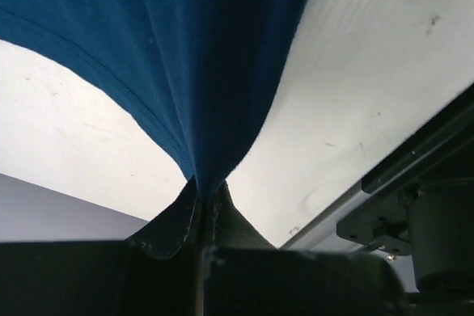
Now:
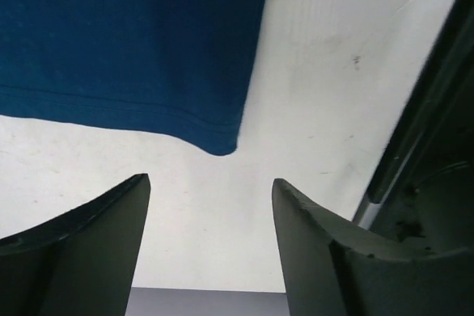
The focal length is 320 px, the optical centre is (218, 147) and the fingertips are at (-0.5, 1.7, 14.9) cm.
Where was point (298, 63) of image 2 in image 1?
[362, 2]
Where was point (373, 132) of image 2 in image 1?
[404, 117]
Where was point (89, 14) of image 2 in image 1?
out of view
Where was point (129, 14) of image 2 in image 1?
out of view
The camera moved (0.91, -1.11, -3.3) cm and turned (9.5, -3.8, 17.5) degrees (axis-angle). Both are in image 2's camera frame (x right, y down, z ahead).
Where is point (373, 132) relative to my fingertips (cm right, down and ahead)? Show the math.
Match in image 1: (404, 117)
Lens distortion: small
Corrected for the turn = (404, 117) rotated by (-9.5, 3.8, -17.5) degrees = (420, 110)
Shift in x = 420 - 373 = 47 px
Pixels from centre = 420 - 218 = 202 px
Depth = (focal length * move right - pixels from centre * move ahead) / shift = (320 * 0.91 - 202 * (-3.3)) / 47 = (291.2 - (-666.6)) / 47 = 957.8 / 47 = 20.4 cm
Right of the camera = (x - centre x) * depth / focal length = (373 - 218) * 20.4 / 320 = 9.9 cm
Down from the camera = (y - centre y) * depth / focal length = (132 - 147) * 20.4 / 320 = -1.0 cm
From the fingertips = (right, down, depth) - fingertips = (9.9, -1.0, 20.4) - (-0.5, 1.7, 14.9) = (10.4, -2.7, 5.5) cm
Between the fingers? no
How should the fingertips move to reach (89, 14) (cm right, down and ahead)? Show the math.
Match in image 1: out of view, so can't triangulate
Depth ≈ 15.7 cm
Right of the camera = (x - centre x) * depth / focal length = (89 - 218) * 15.7 / 320 = -6.3 cm
Down from the camera = (y - centre y) * depth / focal length = (14 - 147) * 15.7 / 320 = -6.5 cm
From the fingertips = (right, down, depth) - fingertips = (-6.3, -6.5, 15.7) - (-0.5, 1.7, 14.9) = (-5.8, -8.2, 0.8) cm
Between the fingers? no
